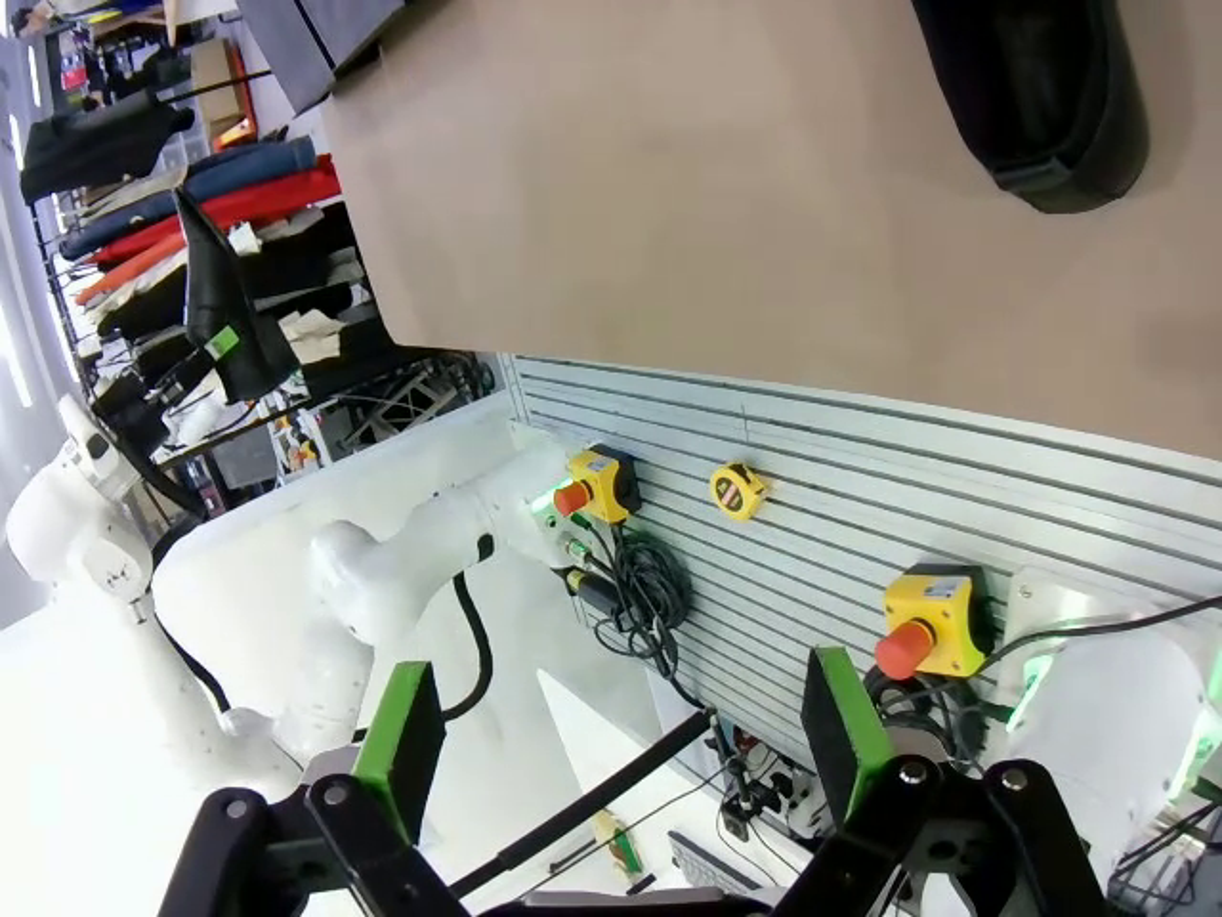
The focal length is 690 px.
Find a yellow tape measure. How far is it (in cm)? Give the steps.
Location: (736, 488)
Edges: (716, 470), (754, 508)
Span in the image = sqrt((754 - 716)**2 + (508 - 470)**2) = 54 px
Actual span ~ 5.7 cm
Depth = focal length * actual span / span in the image = 690 * 5.7 / 54 = 72.8 cm
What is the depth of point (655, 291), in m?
0.49
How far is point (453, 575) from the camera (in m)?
0.94
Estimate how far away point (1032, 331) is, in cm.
28.3
